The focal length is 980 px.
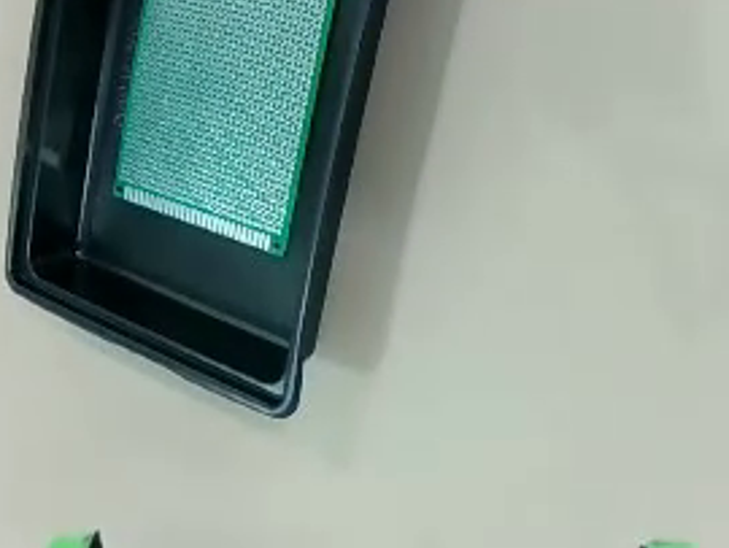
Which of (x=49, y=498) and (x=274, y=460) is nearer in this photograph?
(x=274, y=460)

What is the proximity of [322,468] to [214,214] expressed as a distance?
0.10m

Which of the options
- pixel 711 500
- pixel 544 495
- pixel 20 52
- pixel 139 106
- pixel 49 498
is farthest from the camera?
pixel 49 498

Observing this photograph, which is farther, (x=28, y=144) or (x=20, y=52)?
(x=20, y=52)

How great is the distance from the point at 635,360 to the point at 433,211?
7.8 centimetres

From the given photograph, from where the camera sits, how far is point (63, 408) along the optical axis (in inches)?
15.69

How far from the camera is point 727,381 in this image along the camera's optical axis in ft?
0.88

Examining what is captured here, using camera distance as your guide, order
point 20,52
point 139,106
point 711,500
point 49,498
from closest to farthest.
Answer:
point 711,500
point 139,106
point 20,52
point 49,498

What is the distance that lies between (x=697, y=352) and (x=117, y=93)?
0.23 meters

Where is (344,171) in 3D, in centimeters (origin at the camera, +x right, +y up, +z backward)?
(-0.6, 3.1, -28.9)

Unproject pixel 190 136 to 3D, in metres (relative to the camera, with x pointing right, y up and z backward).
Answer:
(-0.063, 0.050, -0.342)

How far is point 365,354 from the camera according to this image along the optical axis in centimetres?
32.4

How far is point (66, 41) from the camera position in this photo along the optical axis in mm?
337

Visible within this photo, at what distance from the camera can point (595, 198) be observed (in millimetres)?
279

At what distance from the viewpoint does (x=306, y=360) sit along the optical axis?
1.097 ft

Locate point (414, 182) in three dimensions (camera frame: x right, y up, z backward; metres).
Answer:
(0.016, 0.029, -0.306)

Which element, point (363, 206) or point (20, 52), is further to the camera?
point (20, 52)

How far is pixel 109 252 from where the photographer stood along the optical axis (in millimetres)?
371

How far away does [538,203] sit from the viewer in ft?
0.94

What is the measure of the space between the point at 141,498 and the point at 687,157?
0.832 feet

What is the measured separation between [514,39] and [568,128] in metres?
0.03

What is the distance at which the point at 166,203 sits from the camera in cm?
35.2

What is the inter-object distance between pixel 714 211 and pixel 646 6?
0.06m
